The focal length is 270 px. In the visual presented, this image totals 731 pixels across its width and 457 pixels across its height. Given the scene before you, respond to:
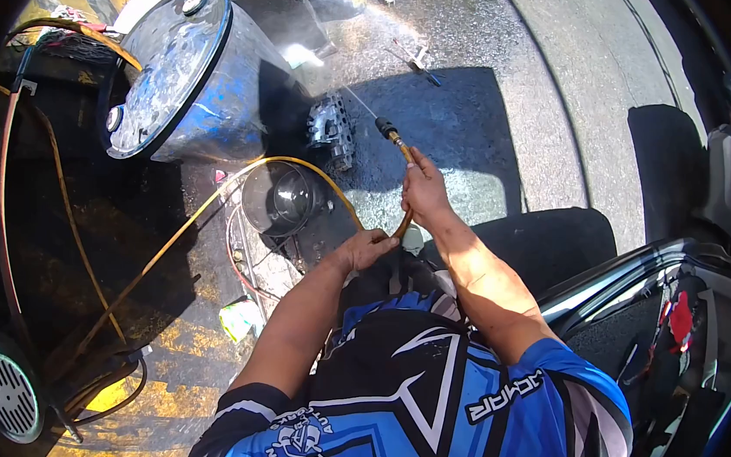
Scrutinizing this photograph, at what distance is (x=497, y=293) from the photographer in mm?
346

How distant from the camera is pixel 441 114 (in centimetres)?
125.9

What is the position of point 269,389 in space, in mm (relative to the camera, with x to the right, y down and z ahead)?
(-107, 178, 244)

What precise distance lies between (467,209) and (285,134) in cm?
93.6

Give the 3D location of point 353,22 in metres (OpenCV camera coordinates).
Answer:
(-0.061, -1.271, 1.276)

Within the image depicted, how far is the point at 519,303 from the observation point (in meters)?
0.33

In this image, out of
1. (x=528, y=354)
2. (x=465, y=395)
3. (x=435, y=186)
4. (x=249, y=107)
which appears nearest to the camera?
(x=465, y=395)

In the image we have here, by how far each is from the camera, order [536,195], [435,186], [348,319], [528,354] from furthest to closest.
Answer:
[536,195] → [348,319] → [435,186] → [528,354]

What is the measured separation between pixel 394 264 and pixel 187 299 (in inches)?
39.60

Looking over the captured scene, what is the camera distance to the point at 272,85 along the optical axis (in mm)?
785

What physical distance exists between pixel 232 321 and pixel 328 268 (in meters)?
1.10

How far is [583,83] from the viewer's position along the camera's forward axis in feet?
3.77

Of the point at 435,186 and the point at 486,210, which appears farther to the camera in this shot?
the point at 486,210

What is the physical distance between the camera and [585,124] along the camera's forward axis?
1157 mm

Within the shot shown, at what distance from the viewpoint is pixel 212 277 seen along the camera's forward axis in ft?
4.01

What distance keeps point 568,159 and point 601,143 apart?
1.226ft

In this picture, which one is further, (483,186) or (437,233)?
(483,186)

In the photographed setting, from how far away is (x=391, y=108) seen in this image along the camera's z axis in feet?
4.25

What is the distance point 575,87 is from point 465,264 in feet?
5.74

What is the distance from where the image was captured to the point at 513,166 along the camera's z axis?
126.0 centimetres

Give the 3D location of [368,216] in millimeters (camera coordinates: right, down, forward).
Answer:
(13, -59, 1343)

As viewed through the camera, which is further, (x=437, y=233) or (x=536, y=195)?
(x=536, y=195)

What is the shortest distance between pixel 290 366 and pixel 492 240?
1.29 meters
